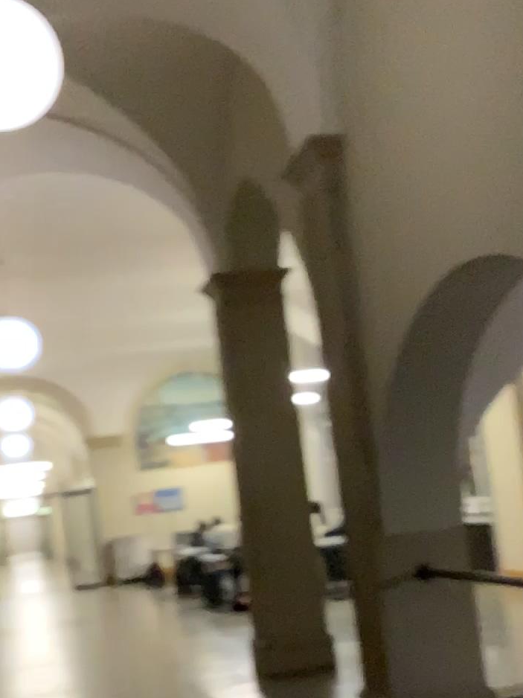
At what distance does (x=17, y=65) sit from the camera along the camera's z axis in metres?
4.57

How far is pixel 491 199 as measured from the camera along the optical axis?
4724 mm

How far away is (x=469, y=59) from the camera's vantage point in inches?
190

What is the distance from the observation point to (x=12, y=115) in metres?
4.66
